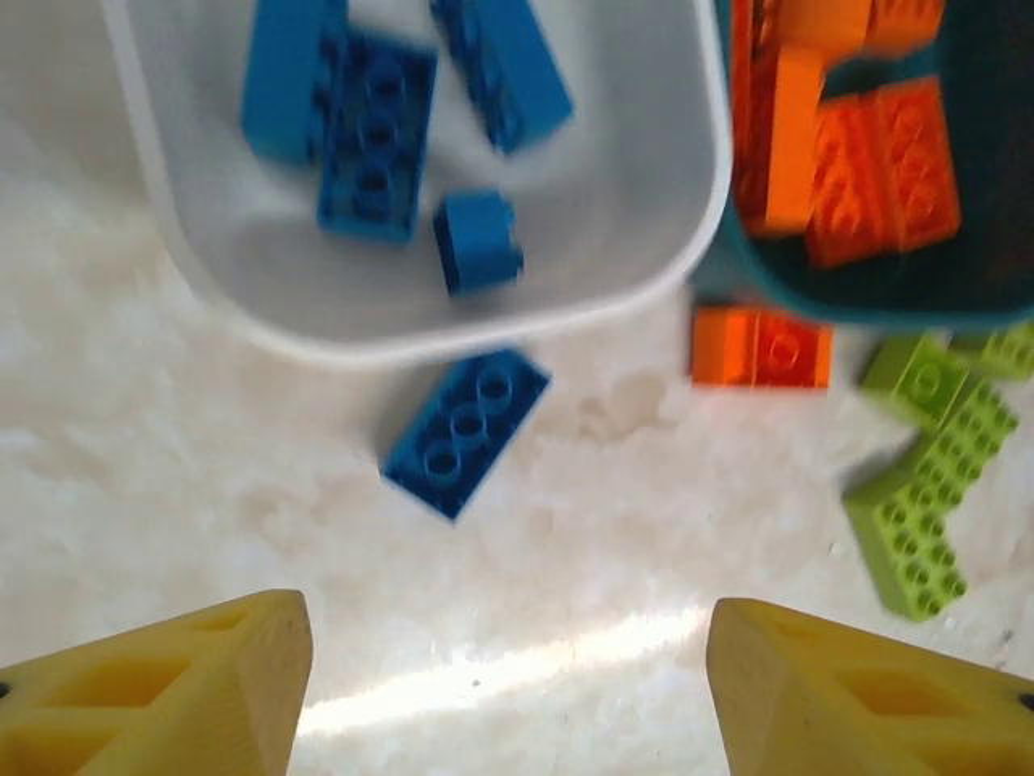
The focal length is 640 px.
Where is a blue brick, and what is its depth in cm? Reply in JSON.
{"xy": [466, 427], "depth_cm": 22.9}
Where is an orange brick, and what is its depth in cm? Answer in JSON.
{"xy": [760, 348], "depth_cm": 25.7}
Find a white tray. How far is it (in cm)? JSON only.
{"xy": [632, 193], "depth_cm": 23.3}
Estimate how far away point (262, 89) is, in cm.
19.0
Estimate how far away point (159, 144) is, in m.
0.156
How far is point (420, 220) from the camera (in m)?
0.236
